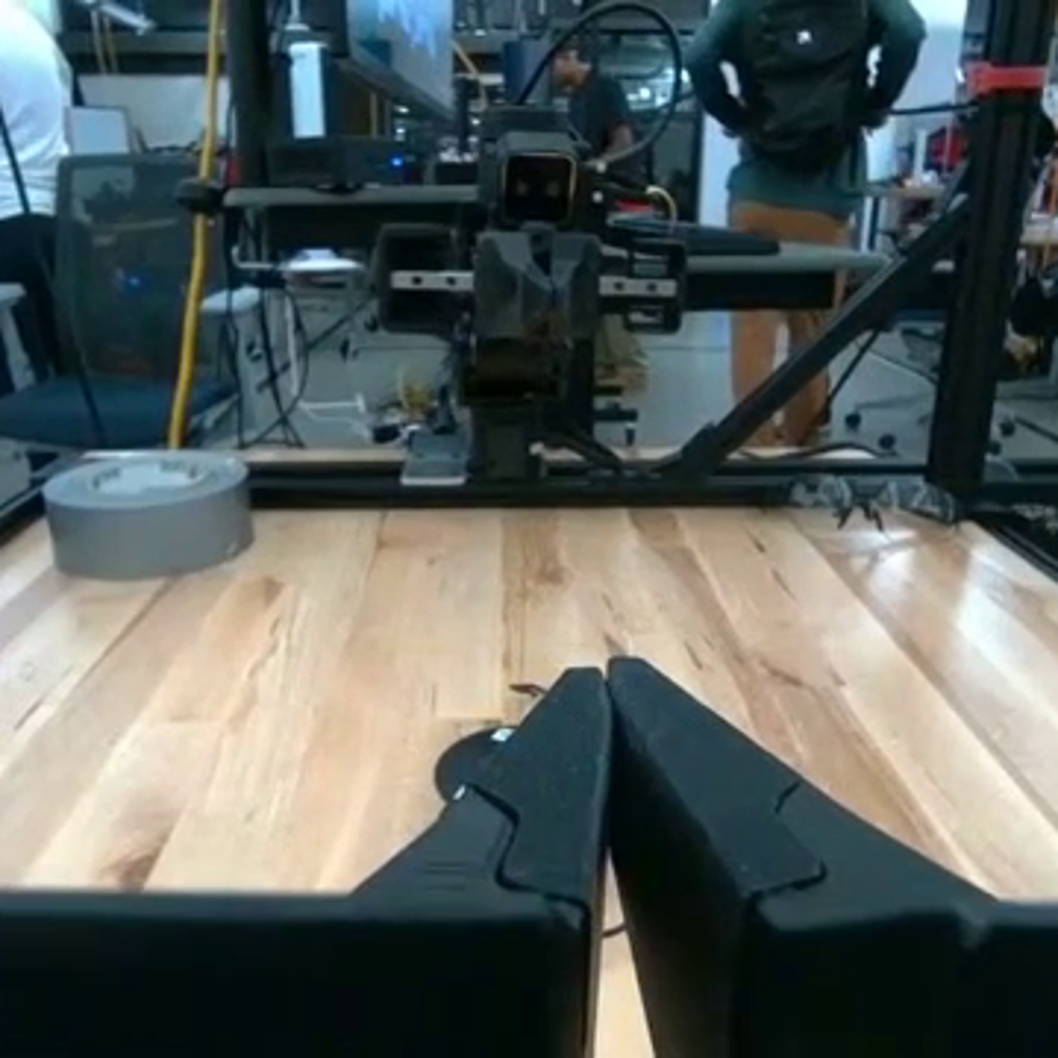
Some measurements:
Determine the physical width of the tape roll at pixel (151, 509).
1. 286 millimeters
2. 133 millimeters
2
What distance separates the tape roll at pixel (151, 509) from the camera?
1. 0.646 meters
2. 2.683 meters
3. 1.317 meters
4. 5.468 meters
1
